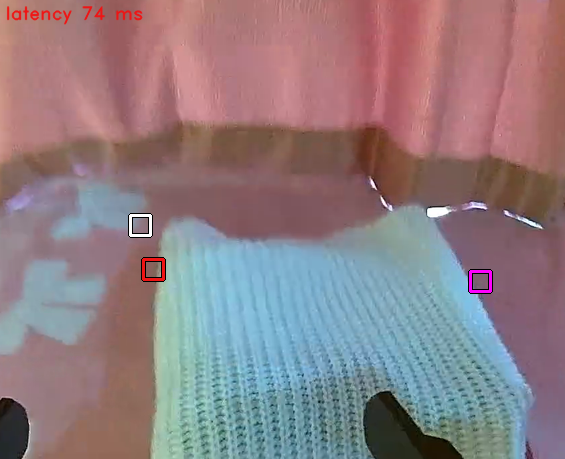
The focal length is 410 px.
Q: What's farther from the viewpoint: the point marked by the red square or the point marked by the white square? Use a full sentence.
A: Between the point marked by the red square and the point marked by the white square, the greater distance from the camera belongs to the point marked by the white square.
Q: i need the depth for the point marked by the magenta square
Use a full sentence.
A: The picture puts the point marked by the magenta square at a depth of 354 mm.
